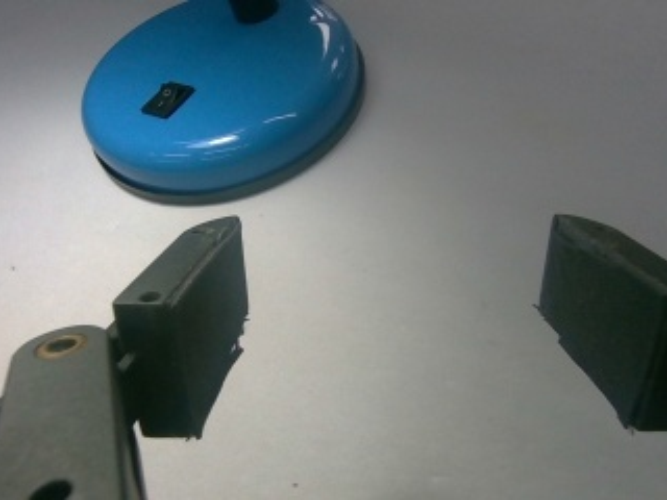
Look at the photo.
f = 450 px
- Depth of pixel column 407, row 359 from the viewer? (Unit: millimeters)
- 150mm
- need distance pixel column 461, row 69 to the black rocker switch at column 169, row 101
(Unit: millimeters)
- 142mm
- So which is further, pixel column 338, row 367 or pixel column 311, row 165?
- pixel column 311, row 165
- At what distance from the camera does pixel column 461, row 69 appear? (Unit: millimeters)
- 226mm
